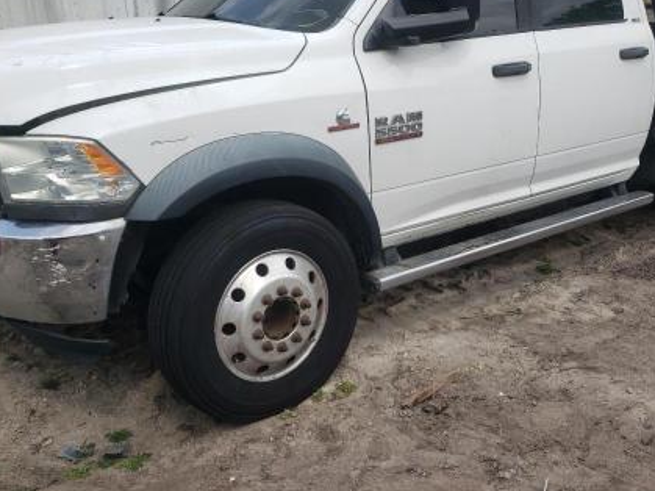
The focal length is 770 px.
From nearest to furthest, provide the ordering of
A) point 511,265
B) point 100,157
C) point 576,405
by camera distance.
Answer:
1. point 100,157
2. point 576,405
3. point 511,265

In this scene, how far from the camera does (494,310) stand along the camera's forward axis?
4.17m

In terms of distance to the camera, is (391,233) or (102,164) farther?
(391,233)

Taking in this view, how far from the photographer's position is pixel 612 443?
292 centimetres

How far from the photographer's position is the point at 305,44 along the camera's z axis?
315 cm

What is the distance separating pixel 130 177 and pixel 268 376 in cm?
96

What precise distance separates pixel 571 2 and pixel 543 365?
2.02 meters

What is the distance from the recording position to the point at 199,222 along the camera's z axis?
115 inches

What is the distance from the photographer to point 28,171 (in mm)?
2684

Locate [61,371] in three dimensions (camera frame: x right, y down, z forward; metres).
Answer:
(-1.19, 0.56, 3.62)

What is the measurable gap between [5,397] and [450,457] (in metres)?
1.91

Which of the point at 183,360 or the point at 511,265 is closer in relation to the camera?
the point at 183,360

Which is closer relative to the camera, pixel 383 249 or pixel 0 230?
pixel 0 230

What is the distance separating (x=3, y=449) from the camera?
312 cm

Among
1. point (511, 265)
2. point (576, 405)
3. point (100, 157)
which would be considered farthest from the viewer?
point (511, 265)

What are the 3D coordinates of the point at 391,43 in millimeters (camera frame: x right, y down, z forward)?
(275, -870, 3273)

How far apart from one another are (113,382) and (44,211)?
1.10 m

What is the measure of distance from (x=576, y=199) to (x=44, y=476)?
3.38 metres

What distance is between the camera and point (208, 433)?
311cm

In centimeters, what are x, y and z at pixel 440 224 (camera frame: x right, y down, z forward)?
(55, -10, 375)

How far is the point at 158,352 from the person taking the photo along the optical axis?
2890 millimetres

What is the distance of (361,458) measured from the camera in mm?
2903

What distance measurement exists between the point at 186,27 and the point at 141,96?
785mm
